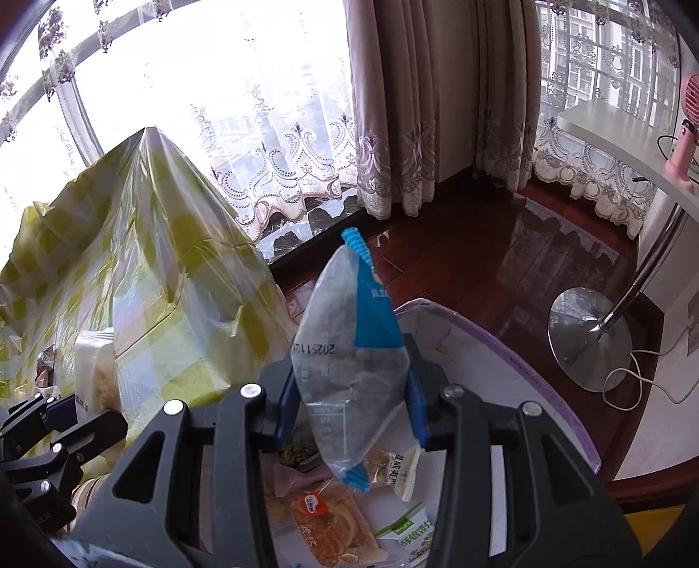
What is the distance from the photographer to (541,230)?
112.4 cm

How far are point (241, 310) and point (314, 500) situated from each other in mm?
189

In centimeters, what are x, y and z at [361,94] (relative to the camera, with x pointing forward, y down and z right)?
(72.2, -56.4, 2.6)

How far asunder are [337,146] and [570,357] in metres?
1.183

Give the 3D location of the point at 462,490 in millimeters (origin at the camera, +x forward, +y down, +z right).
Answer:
(41, 48, 24)

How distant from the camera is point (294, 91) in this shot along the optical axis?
0.762 meters

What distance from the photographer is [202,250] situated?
0.224m

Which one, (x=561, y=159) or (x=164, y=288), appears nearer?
(x=164, y=288)

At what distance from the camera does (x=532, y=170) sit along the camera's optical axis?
1165 millimetres

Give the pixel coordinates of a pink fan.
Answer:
(686, 148)

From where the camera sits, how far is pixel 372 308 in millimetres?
90

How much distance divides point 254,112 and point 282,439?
91.4 centimetres

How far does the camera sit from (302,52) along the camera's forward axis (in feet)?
2.186

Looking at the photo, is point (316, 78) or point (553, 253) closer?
point (316, 78)

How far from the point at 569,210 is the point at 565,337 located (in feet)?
2.788

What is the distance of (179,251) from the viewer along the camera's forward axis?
0.217 m

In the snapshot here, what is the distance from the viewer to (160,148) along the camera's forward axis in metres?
0.238

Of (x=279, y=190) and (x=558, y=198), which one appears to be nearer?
(x=279, y=190)
